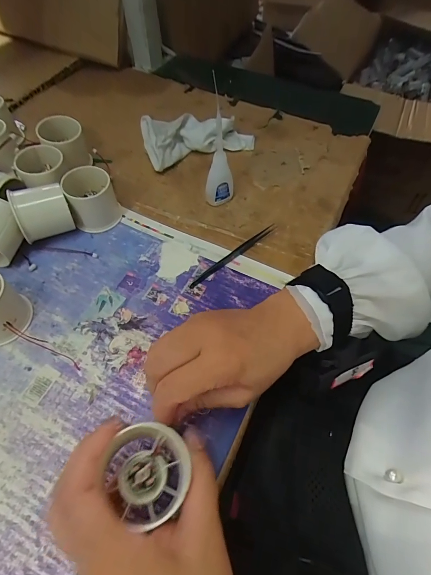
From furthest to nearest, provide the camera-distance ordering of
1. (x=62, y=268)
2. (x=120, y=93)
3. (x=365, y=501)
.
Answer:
(x=120, y=93), (x=62, y=268), (x=365, y=501)

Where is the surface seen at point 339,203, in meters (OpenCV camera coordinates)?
(0.157, -0.107, 0.405)

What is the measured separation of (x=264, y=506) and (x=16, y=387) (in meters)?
0.234

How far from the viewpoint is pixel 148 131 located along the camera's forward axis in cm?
42.2

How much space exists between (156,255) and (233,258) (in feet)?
0.279

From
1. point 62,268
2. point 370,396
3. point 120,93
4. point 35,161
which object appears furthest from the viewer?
point 120,93

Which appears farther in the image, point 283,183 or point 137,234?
point 283,183

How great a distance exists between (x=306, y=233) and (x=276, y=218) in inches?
1.64

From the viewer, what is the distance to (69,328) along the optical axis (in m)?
0.303

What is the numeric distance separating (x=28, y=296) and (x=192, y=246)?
17.5 centimetres

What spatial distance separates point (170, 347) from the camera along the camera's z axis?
0.223 metres

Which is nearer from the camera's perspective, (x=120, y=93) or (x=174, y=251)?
(x=174, y=251)

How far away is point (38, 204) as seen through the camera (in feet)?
1.050

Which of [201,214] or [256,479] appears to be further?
[201,214]

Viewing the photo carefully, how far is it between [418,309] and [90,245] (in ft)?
1.101

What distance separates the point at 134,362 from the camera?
286mm

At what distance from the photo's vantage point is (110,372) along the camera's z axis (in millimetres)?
280

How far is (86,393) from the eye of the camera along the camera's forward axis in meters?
0.271

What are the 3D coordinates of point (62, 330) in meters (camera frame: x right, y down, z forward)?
(-0.145, 0.041, 0.302)

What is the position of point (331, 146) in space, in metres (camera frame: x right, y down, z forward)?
(0.171, -0.208, 0.469)

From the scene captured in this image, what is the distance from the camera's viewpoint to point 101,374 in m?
0.279

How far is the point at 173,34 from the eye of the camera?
1.961 feet

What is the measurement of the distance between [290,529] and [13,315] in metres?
0.299
